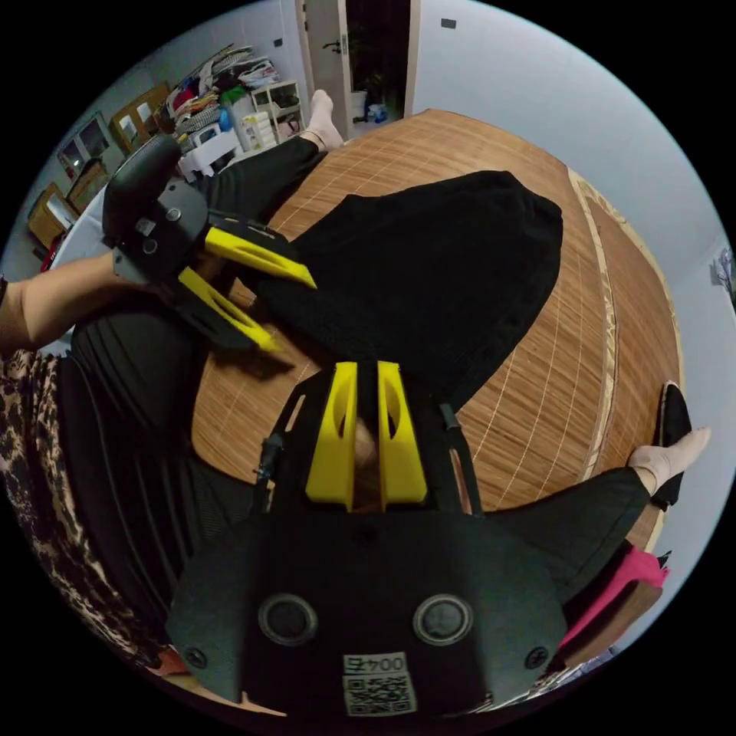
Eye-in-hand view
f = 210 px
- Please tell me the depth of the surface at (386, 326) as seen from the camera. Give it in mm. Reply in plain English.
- The surface at (386, 326) sits 267 millimetres from the camera.
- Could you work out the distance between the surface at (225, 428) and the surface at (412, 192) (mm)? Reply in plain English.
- distance from the surface at (225, 428) to the surface at (412, 192) is roughly 521 millimetres
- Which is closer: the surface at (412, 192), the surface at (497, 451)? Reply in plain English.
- Of the surface at (412, 192) and the surface at (497, 451), the one in front from the camera's view is the surface at (497, 451).
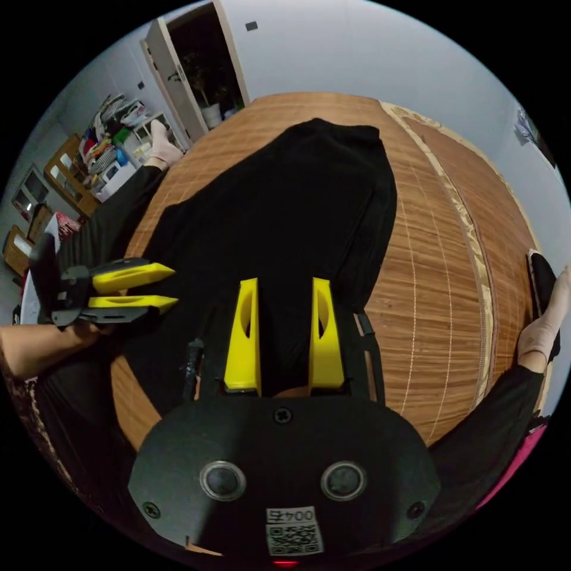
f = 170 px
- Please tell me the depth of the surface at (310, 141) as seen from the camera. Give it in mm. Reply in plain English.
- The surface at (310, 141) sits 272 millimetres from the camera.
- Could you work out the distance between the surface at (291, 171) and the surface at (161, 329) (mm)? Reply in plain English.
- distance from the surface at (291, 171) to the surface at (161, 329) is roughly 319 millimetres
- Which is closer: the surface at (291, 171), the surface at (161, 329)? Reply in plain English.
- Of the surface at (291, 171) and the surface at (161, 329), the one in front from the camera's view is the surface at (161, 329).
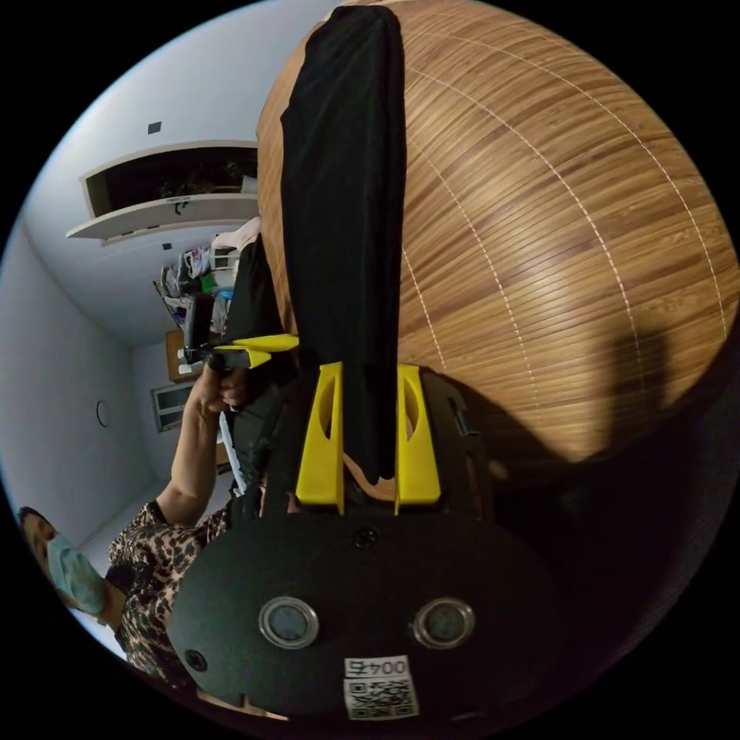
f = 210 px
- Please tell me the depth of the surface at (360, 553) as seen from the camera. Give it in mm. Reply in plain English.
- The surface at (360, 553) sits 41 millimetres from the camera.
